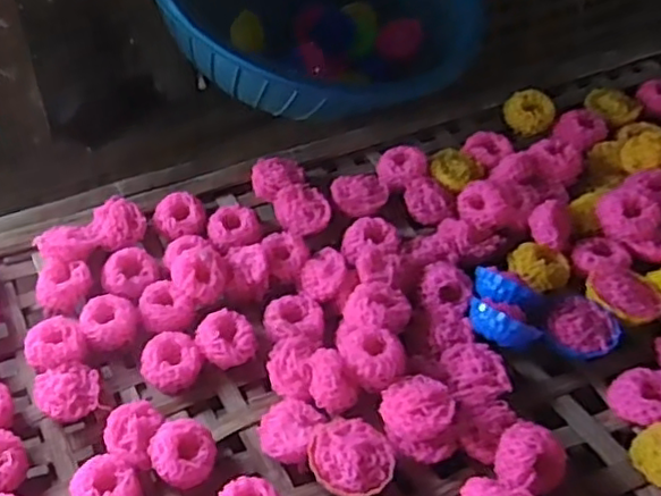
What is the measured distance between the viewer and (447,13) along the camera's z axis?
93.0cm

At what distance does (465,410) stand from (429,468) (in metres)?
0.05

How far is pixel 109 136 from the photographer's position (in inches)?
38.60

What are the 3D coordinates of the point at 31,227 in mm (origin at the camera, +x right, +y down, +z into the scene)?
(-310, -21, 679)

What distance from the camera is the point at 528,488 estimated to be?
20.89 inches

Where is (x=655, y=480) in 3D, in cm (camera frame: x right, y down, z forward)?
(22.6, 16.7, 55.6)

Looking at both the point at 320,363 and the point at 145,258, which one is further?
the point at 145,258

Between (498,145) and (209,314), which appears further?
(498,145)

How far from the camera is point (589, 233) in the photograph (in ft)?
2.37

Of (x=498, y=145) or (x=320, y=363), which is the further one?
(x=498, y=145)

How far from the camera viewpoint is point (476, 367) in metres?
0.60

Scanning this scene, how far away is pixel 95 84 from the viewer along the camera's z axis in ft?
3.11

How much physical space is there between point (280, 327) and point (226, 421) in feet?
0.32

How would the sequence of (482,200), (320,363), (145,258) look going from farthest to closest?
(482,200) → (145,258) → (320,363)

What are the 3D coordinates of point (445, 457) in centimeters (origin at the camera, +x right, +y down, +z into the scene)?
(8.1, 15.8, 55.0)

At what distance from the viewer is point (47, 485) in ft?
1.75

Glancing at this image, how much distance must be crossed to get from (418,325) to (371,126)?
298 millimetres

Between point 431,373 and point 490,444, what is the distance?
0.07m

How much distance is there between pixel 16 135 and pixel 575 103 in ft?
2.24

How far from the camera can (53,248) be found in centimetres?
63.3

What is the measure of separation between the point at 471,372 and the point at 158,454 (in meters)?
0.26

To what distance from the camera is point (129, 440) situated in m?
0.53

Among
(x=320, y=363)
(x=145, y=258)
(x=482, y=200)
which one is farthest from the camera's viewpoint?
(x=482, y=200)
